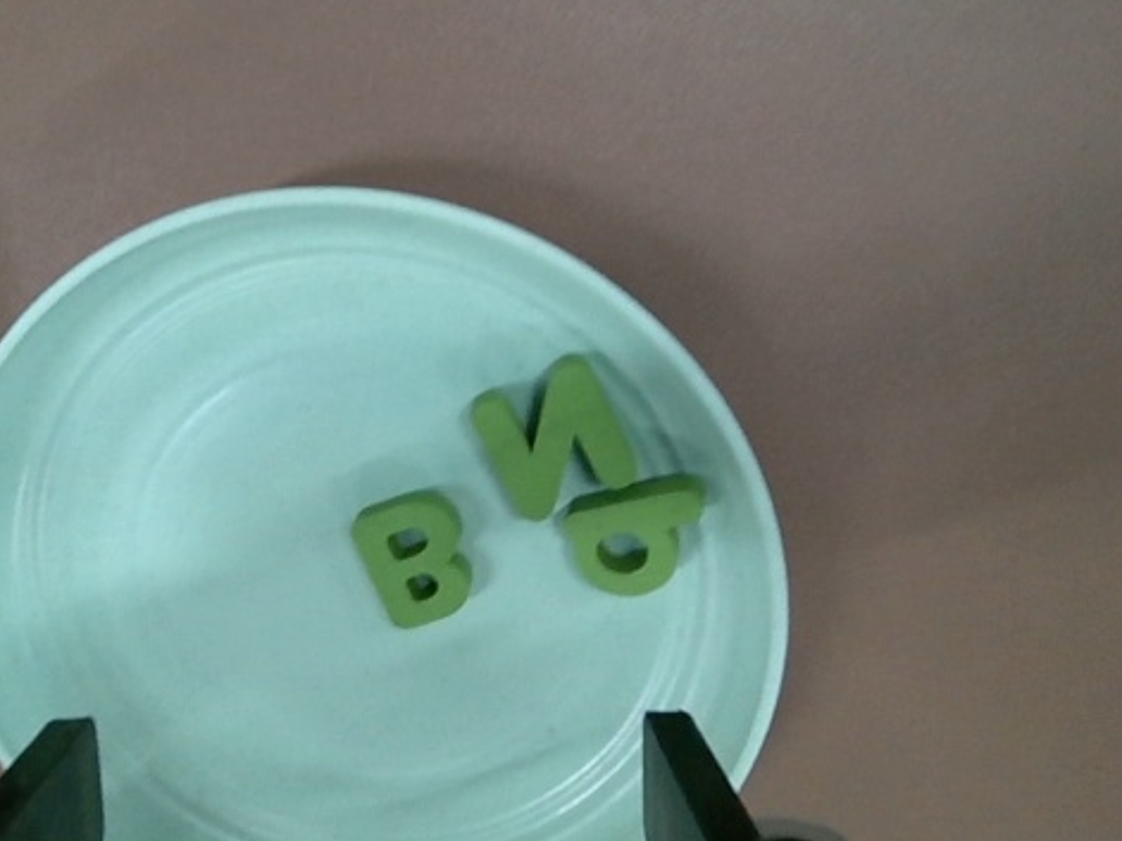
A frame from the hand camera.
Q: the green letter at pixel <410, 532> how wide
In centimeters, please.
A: 2.3 cm
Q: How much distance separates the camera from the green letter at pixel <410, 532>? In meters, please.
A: 0.226 m
